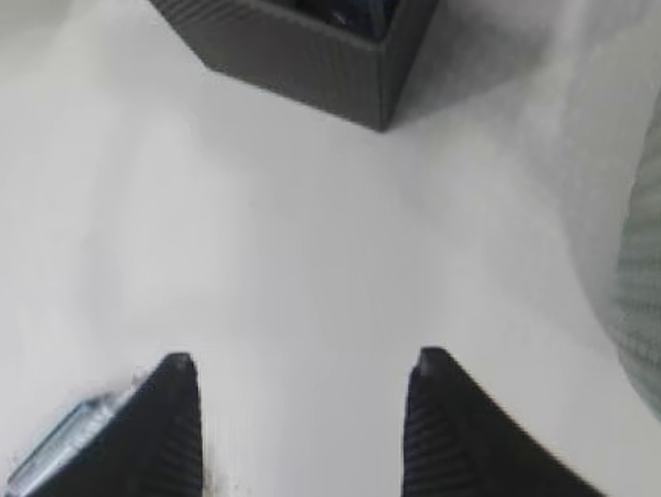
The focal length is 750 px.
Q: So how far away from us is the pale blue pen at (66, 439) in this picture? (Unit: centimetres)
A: Somewhere near 26.2 centimetres.
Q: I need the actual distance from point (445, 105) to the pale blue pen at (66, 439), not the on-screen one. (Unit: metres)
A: My estimate is 0.177 metres.
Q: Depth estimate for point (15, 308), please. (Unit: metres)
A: It's 0.273 metres away.
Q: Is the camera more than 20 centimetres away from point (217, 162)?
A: yes
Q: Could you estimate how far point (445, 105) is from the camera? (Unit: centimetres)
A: 26.4 centimetres.
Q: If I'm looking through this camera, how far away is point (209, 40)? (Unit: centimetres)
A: 22.4 centimetres or so.
